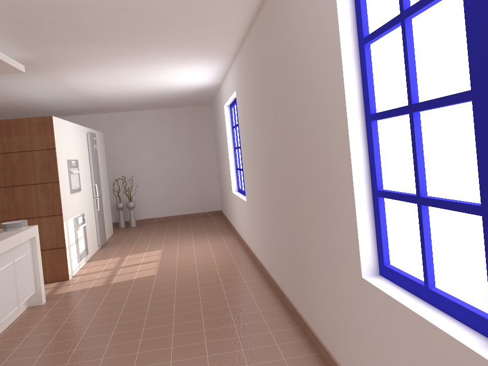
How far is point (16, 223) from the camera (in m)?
4.630
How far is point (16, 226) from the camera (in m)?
4.631
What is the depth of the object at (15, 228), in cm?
464.1
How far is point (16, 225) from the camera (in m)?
4.631
